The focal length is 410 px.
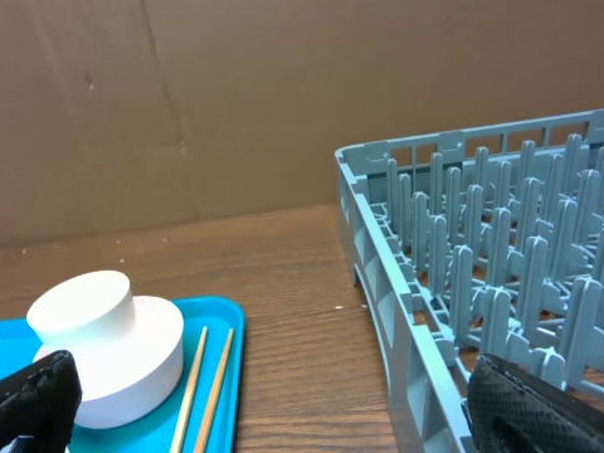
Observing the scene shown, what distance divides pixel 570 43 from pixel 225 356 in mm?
583

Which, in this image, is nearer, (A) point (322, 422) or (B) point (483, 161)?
(A) point (322, 422)

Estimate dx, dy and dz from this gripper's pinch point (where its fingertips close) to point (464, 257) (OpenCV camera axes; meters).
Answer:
(0.122, -0.013, 0.202)

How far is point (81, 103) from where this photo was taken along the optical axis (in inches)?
21.45

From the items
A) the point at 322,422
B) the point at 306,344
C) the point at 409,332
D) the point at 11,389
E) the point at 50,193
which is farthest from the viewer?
the point at 50,193

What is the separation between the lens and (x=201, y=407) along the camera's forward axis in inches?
12.13

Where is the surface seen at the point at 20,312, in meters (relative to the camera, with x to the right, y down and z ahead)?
(-0.336, 0.103, 0.461)

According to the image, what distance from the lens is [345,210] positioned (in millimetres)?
461

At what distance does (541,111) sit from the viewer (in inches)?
23.36

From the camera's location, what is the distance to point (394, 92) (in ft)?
1.86

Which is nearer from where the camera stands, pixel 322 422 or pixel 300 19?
pixel 322 422

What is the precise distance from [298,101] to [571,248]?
14.37 inches

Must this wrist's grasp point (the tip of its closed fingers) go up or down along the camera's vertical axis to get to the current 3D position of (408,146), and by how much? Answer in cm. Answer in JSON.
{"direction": "up", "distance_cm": 13.6}

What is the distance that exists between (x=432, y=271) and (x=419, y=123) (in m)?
0.29

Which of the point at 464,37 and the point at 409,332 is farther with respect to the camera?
the point at 464,37

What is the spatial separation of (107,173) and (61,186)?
0.261 ft

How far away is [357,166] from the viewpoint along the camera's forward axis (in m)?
0.52

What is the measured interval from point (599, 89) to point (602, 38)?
0.07 metres

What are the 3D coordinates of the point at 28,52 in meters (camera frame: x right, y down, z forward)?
(-0.364, -0.232, 0.511)

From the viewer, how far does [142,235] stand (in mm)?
614

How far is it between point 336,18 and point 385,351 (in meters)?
0.42

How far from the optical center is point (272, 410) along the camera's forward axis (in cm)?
30.4

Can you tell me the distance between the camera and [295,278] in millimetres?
461

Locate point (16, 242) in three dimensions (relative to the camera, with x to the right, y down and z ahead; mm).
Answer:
(-470, 26, 635)

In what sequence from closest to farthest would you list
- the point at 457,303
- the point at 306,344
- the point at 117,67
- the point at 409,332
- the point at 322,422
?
1. the point at 409,332
2. the point at 322,422
3. the point at 457,303
4. the point at 306,344
5. the point at 117,67

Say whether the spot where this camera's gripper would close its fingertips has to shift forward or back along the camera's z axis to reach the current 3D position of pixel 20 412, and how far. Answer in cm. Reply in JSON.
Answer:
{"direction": "back", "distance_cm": 2.4}

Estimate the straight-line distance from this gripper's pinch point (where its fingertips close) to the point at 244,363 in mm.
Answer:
274
